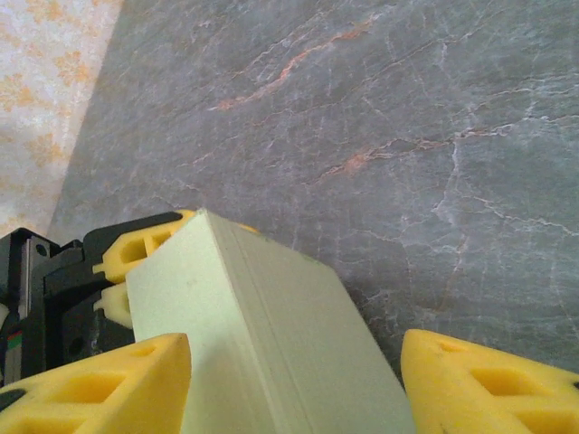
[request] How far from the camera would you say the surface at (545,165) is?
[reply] Around 16.1cm.
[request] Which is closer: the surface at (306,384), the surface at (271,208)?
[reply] The surface at (306,384).
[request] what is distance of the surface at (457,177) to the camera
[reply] Around 18.5cm.
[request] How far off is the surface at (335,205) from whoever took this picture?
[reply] Around 23.0cm.
